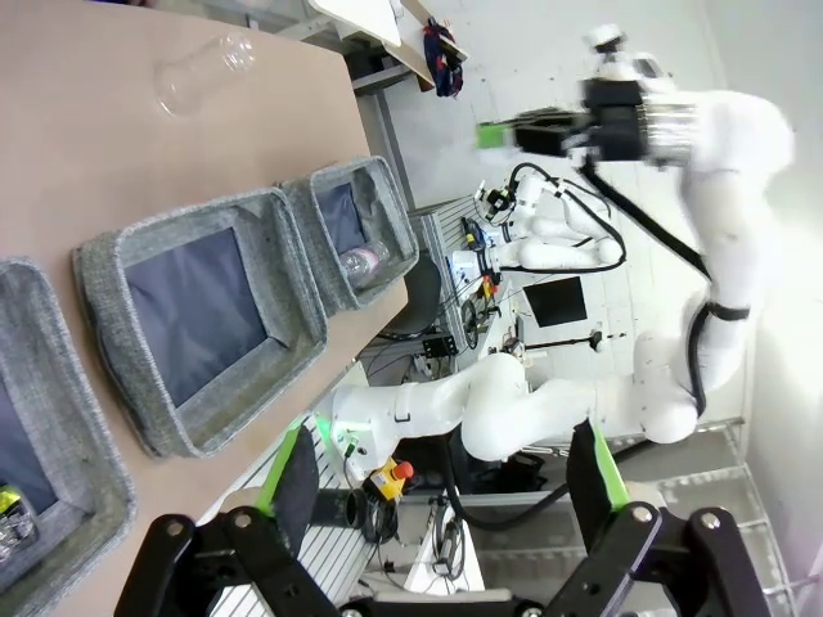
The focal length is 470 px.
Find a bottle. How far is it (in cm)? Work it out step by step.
Location: (361, 262)
Edges: (360, 247), (373, 276)
Size in the image = √((373 − 360)² + (276 − 247)²) = 32 px
Actual size ≈ 5.6 cm
Depth = focal length × actual size / size in the image = 470 × 5.6 / 32 = 82.2 cm
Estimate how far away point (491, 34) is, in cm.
301.0
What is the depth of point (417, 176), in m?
3.59
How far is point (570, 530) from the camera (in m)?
3.11
